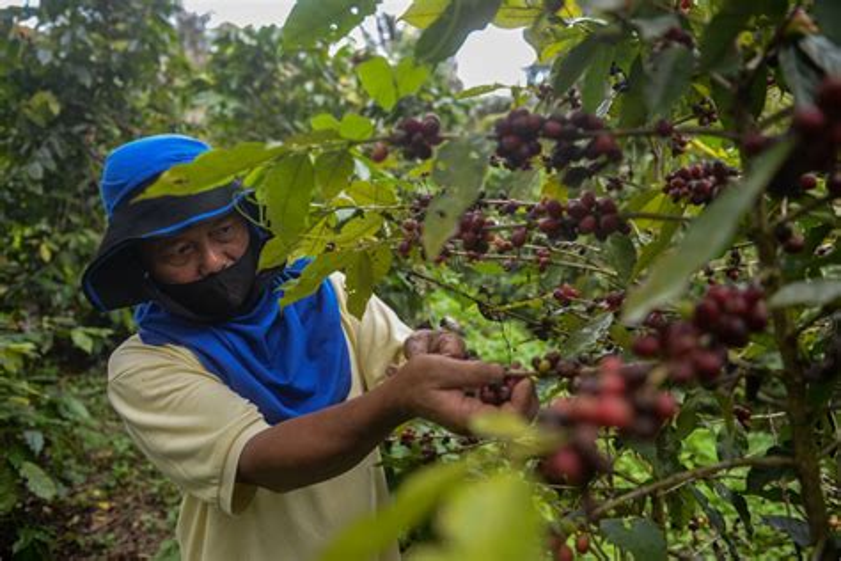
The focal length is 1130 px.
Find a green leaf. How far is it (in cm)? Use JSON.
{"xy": [703, 238], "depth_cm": 86.9}
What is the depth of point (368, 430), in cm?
128.5
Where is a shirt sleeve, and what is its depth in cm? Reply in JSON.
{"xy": [185, 419], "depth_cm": 147.6}
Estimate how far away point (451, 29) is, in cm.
107.1
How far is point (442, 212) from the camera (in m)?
1.024
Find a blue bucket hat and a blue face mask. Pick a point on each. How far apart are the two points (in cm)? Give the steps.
Blue bucket hat: at (146, 215), depth ≈ 155.7 cm
Blue face mask: at (215, 292), depth ≈ 161.0 cm
Gap across the image ≈ 13.6 cm
Depth gap = 161.0 − 155.7 = 5.3 cm
Straight-line distance = √(gap across the image² + depth gap²) = √(13.6² + 5.3²) = 14.6 cm
